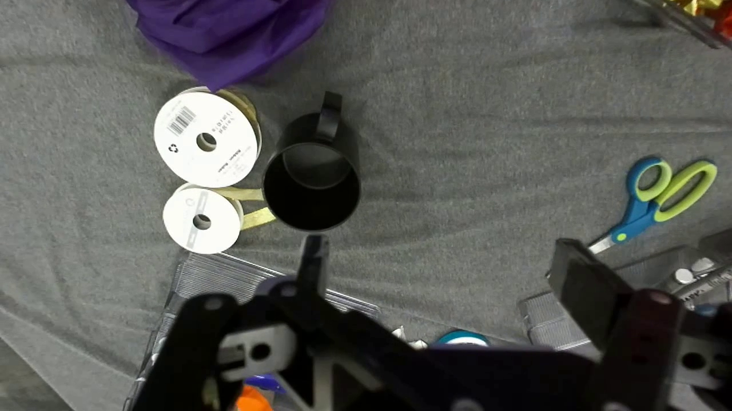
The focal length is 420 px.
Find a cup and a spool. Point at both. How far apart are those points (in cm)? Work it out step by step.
Cup: at (311, 181), depth ≈ 41.8 cm
Spool: at (207, 135), depth ≈ 42.8 cm
Offset across the image ≈ 11.8 cm
Depth offset = 42.8 - 41.8 = 1.0 cm
Straight-line distance = sqrt(offset across the image^2 + depth offset^2) = sqrt(11.8^2 + 1.0^2) = 11.8 cm
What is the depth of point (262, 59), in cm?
31.8
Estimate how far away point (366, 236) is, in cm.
49.3
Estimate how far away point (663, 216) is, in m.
0.469
